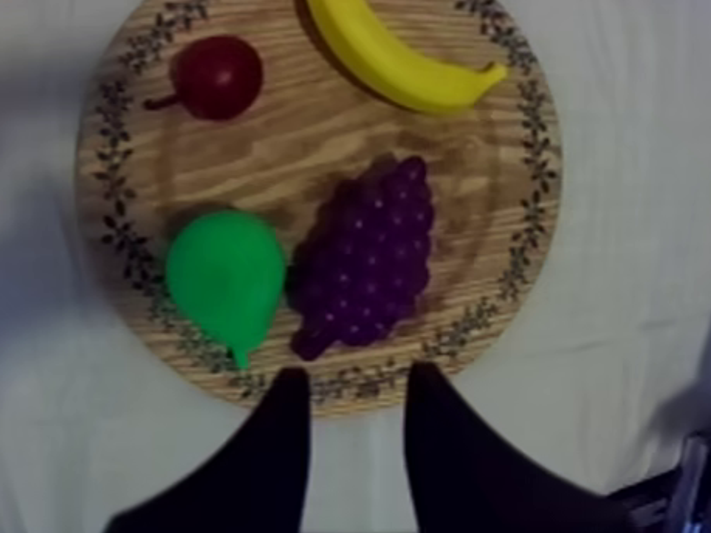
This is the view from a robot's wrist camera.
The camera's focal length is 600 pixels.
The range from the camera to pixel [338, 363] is 392 mm.
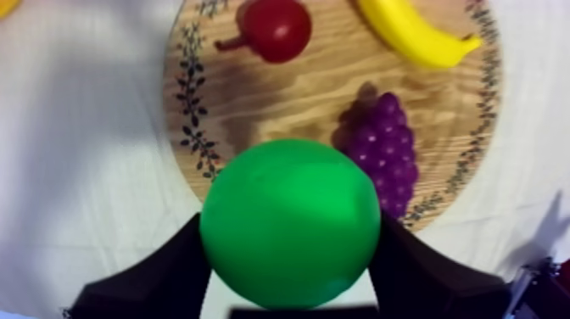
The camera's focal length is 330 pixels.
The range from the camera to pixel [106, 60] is 251 mm.
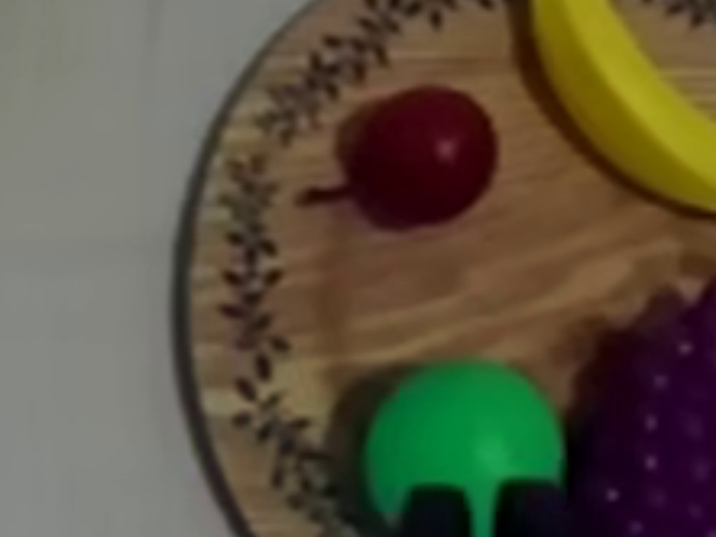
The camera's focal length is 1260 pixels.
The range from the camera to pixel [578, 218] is 503 mm.
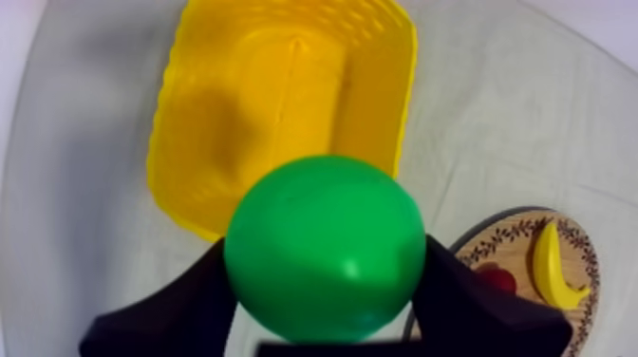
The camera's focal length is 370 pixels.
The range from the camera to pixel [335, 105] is 374 mm.
